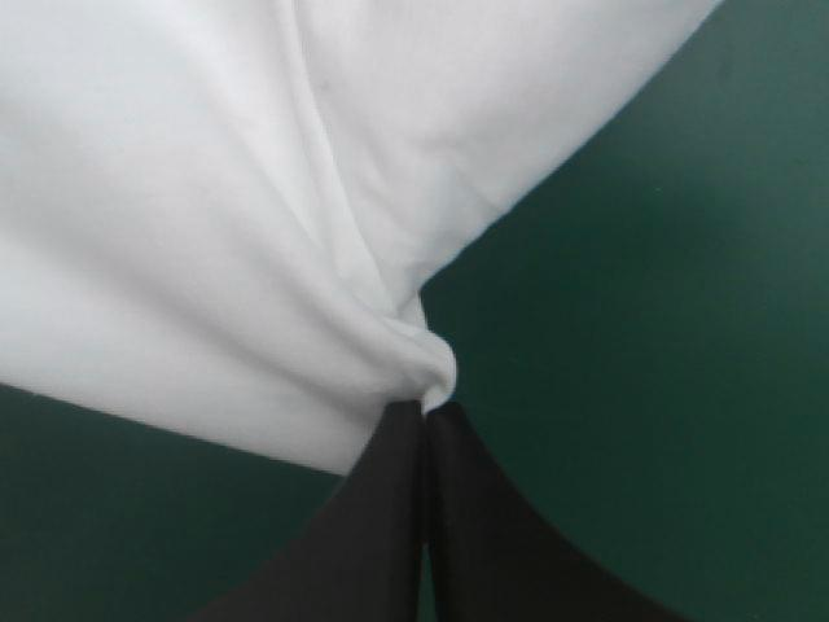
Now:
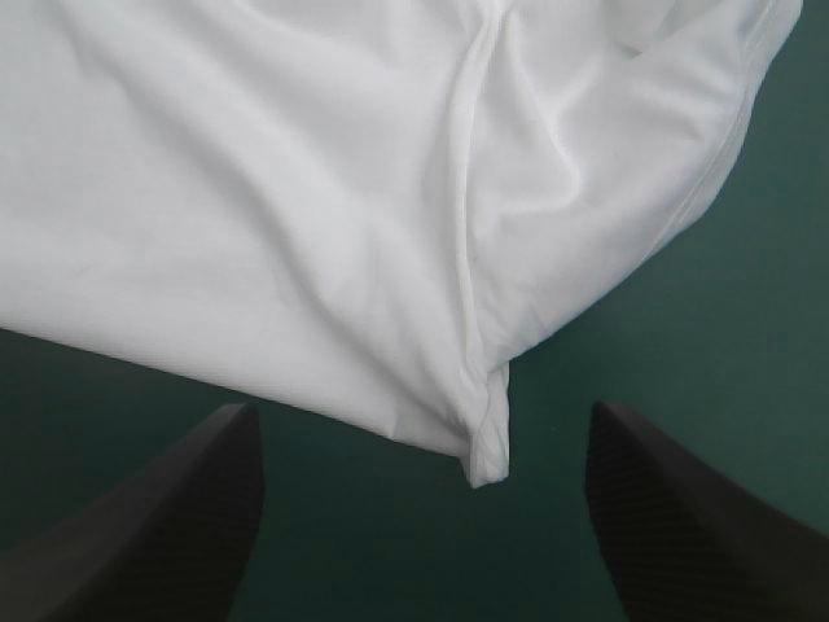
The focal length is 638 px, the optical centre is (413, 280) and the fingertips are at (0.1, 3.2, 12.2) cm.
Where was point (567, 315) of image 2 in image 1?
[539, 172]
